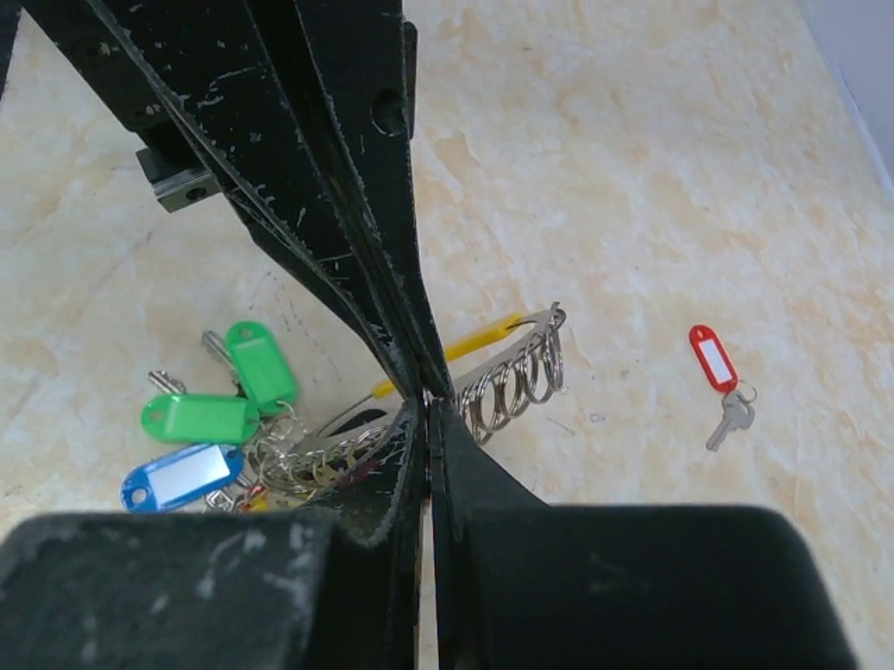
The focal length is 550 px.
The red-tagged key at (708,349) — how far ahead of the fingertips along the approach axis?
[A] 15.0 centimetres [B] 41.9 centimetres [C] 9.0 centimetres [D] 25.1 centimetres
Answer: [A] 15.0 centimetres
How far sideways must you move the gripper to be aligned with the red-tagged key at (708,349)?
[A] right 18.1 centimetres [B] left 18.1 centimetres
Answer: [A] right 18.1 centimetres
